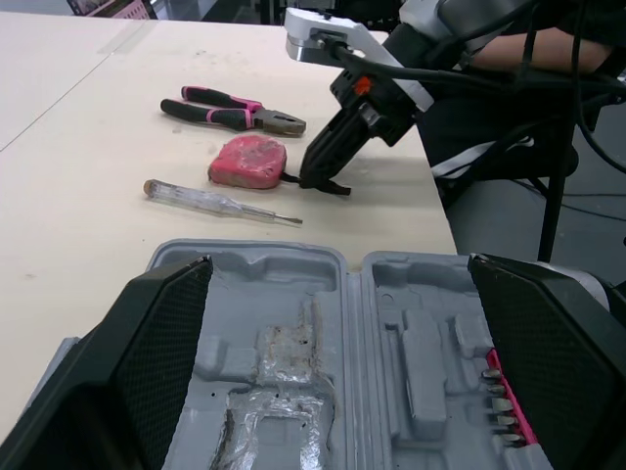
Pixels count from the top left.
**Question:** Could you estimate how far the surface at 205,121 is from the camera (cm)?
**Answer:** 38.4 centimeters

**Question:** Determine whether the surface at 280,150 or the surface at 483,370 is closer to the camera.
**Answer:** the surface at 483,370

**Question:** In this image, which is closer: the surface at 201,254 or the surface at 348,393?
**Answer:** the surface at 348,393

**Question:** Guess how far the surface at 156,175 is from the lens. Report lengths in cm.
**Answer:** 32.1 centimeters

